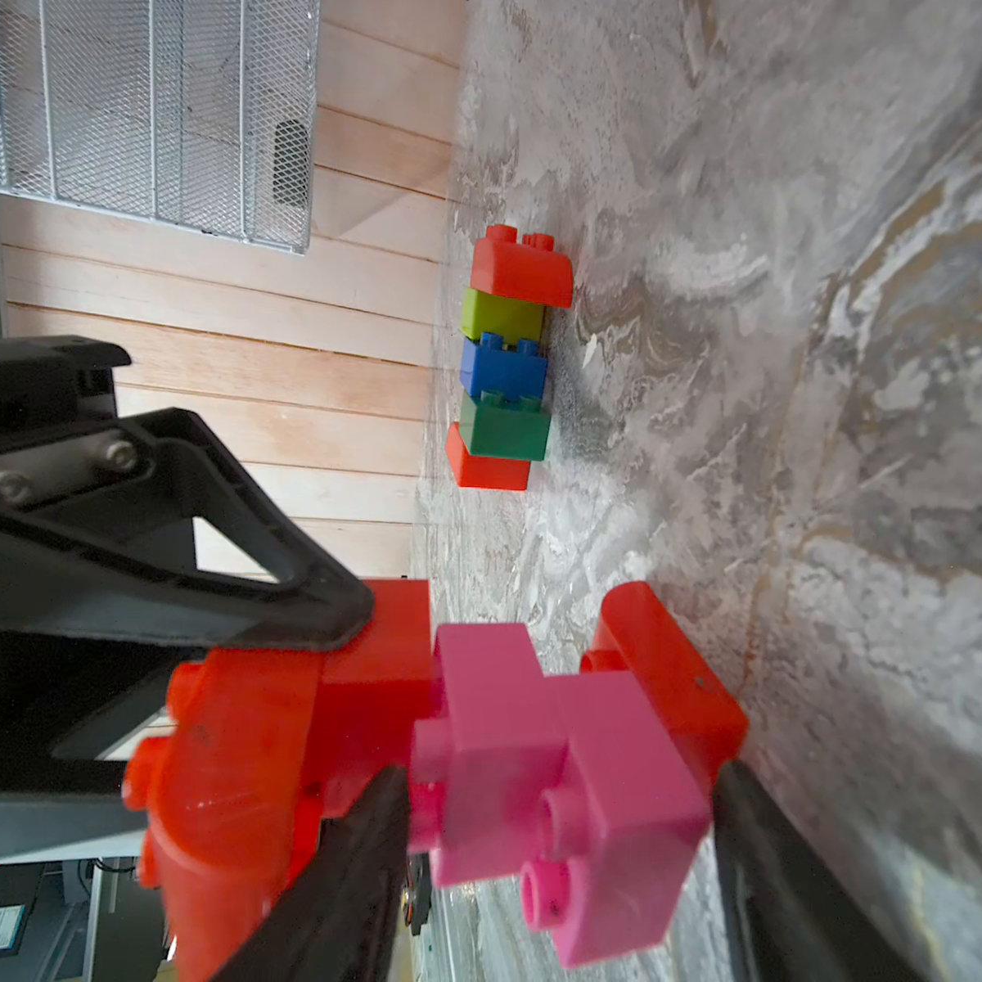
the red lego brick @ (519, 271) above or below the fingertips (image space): above
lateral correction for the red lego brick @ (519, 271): left
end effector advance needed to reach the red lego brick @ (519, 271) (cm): 15.7
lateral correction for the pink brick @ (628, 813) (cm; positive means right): +0.9
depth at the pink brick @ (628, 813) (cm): 8.3
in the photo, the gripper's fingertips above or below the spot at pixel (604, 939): above
